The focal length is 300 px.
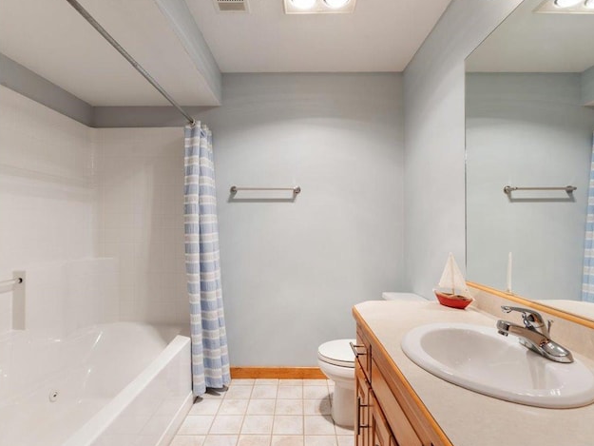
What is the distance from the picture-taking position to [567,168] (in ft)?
3.18

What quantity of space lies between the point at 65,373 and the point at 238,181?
1.71 m

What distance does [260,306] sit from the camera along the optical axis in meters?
2.44

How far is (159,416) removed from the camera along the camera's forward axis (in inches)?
63.0

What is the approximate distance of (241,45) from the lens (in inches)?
81.4

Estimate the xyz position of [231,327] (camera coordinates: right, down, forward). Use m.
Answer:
(-0.53, 0.84, 2.44)

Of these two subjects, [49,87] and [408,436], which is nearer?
[408,436]

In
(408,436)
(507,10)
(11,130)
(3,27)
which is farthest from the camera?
(11,130)

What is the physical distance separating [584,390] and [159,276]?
2.53 meters

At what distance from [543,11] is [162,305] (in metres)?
2.81

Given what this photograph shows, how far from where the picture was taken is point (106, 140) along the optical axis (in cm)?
249

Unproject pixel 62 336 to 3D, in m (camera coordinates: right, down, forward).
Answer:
(-1.61, 0.77, 2.07)

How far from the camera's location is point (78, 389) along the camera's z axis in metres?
1.94

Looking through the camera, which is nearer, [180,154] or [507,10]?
[507,10]

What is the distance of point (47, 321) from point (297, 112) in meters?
2.27

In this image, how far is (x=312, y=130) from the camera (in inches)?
95.7

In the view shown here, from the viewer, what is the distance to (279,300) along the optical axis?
2.45 metres

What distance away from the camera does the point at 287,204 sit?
243cm

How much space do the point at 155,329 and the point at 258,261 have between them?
37.1 inches

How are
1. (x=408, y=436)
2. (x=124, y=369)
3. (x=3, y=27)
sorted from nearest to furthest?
(x=408, y=436) < (x=3, y=27) < (x=124, y=369)

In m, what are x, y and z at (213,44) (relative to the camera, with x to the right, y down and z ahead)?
(-0.57, -1.22, 2.06)

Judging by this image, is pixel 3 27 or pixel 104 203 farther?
pixel 104 203

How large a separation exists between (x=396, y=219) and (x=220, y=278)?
1467 millimetres
